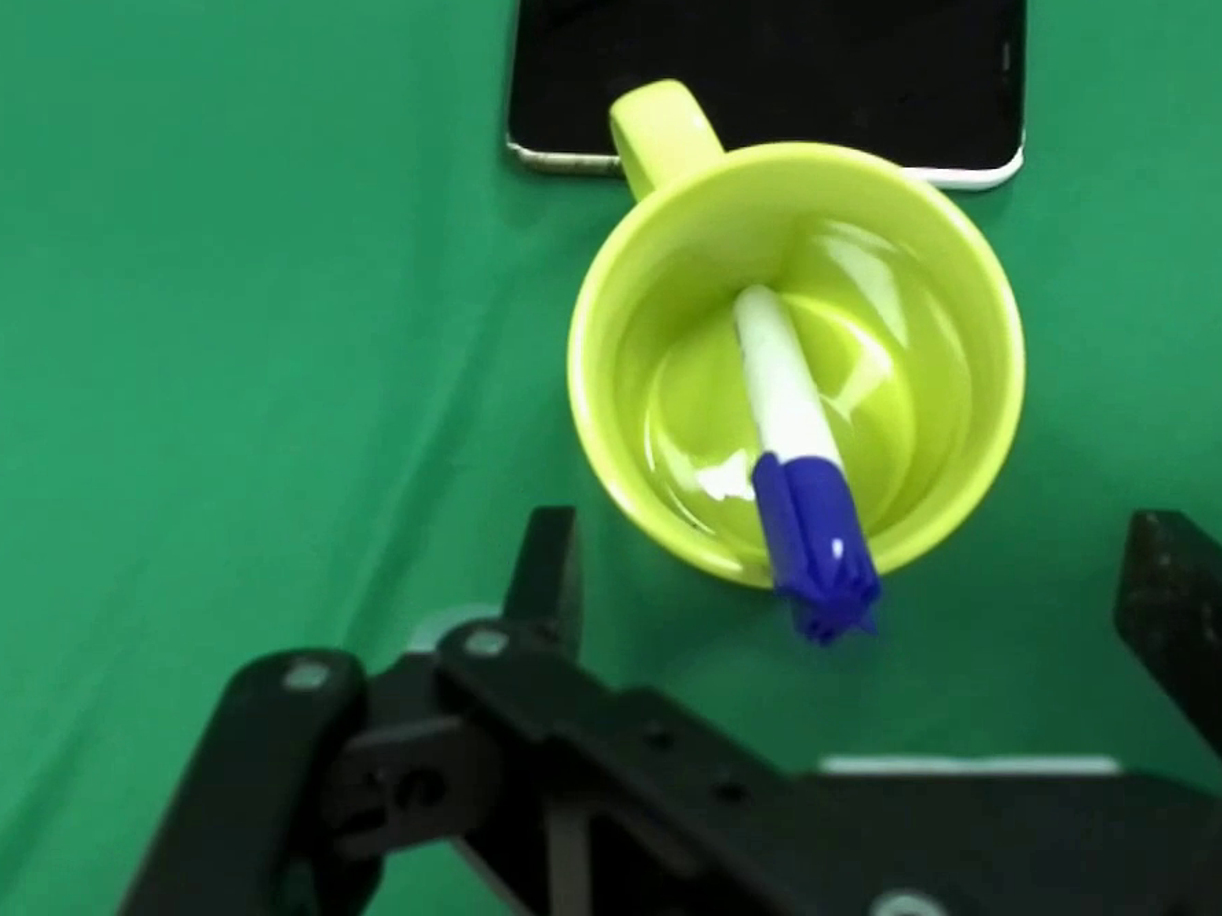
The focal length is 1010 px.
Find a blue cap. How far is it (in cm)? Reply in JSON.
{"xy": [819, 554], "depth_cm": 16.3}
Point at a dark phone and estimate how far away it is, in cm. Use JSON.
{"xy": [836, 39], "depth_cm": 29.0}
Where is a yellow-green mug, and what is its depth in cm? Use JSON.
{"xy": [801, 217], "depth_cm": 22.0}
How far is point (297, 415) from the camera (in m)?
0.289
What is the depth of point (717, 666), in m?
0.271
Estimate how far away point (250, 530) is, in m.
0.285
